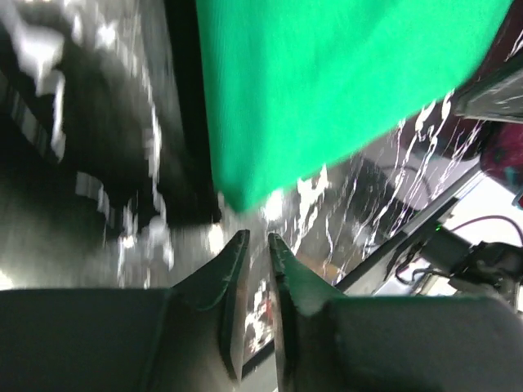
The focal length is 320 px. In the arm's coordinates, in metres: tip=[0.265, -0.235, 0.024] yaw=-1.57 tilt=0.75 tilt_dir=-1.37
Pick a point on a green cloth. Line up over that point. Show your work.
Green cloth: at (309, 79)
Where the gripper would land: (238, 222)
Error right in the image ≈ 0.018 m
Error up in the image ≈ 0.072 m
Image right, in the arm's axes = (cos(yaw), sin(yaw)) = (cos(-1.57), sin(-1.57)) = (0.001, -1.000)
Image up, in the arm's axes = (-sin(yaw), cos(yaw)) = (1.000, 0.001)
Move = error right × image right + error up × image up = 0.018 × (0.001, -1.000) + 0.072 × (1.000, 0.001) = (0.072, -0.018) m
Target = tip + move = (0.265, -0.235) + (0.072, -0.018) = (0.337, -0.253) m
Distance to move = √(0.072² + (-0.018)²) = 0.074 m
Lined up already (within 0.02 m)? 0.074 ≥ 0.02, so no
